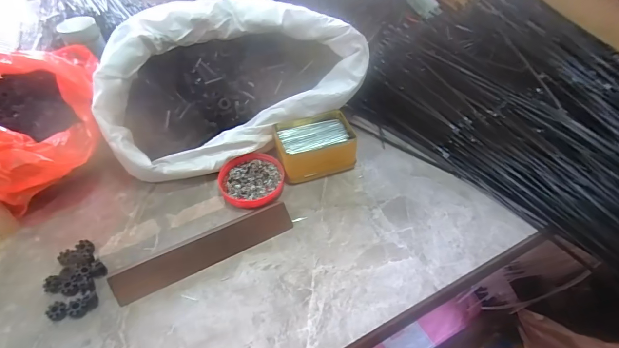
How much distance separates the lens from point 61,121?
54.7 cm

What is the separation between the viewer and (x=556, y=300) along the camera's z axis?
2.522 ft

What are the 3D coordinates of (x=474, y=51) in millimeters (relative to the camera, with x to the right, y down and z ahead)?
(291, -215, 626)

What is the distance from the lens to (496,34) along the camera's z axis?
0.600 metres

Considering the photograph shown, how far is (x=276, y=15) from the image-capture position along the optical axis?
1.730ft

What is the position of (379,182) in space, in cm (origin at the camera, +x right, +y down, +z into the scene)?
(10.2, 1.2, 52.0)

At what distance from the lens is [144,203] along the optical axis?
50.6 cm

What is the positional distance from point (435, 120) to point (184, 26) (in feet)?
1.358

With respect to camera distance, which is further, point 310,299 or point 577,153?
point 577,153

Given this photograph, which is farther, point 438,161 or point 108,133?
point 438,161

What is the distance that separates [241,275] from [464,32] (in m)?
0.575

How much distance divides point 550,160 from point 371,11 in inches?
18.72

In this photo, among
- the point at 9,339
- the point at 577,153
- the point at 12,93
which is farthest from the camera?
the point at 12,93

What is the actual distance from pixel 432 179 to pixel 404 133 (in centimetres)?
9.9

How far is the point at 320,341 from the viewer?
36.8 cm

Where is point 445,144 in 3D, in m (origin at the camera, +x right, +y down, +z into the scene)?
(0.205, -0.045, 0.533)

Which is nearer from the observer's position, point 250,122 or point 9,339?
point 9,339

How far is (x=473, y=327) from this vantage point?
3.444 ft

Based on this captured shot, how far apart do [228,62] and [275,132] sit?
0.511 feet

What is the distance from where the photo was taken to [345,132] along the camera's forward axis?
1.770ft

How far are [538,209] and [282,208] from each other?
0.335 meters

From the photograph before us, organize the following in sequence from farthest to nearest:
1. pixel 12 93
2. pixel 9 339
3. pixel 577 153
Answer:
pixel 12 93
pixel 577 153
pixel 9 339

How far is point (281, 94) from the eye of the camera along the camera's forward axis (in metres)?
0.551
